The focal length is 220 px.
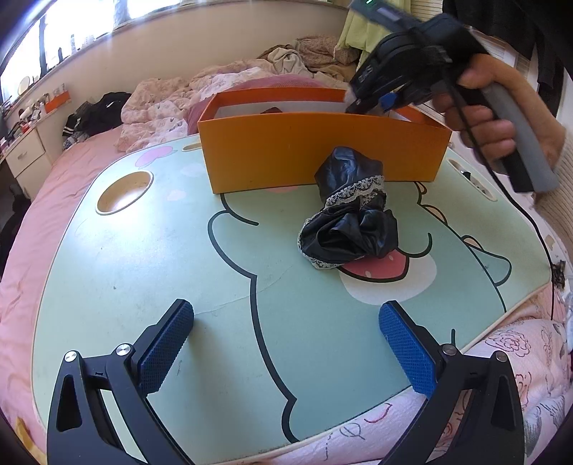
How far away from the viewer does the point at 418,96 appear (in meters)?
0.14

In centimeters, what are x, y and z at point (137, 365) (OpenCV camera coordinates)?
(-5.3, 4.5, 5.7)

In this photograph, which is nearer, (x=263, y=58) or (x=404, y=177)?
(x=404, y=177)

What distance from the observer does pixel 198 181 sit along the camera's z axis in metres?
0.20

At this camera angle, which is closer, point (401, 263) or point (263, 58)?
point (401, 263)

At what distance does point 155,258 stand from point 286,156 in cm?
12.6

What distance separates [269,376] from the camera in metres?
0.10

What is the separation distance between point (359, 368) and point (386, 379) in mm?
17

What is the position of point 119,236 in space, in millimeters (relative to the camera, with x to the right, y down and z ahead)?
(-144, -4, 154)

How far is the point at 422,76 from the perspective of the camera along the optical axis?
0.12 metres

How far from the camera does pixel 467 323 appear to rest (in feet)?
0.34

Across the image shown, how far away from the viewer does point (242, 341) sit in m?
0.11

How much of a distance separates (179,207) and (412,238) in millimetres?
192

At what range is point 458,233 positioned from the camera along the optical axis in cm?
15.7

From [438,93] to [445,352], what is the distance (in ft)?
0.67

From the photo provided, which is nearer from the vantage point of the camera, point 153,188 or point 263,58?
point 153,188

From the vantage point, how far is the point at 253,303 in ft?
0.40
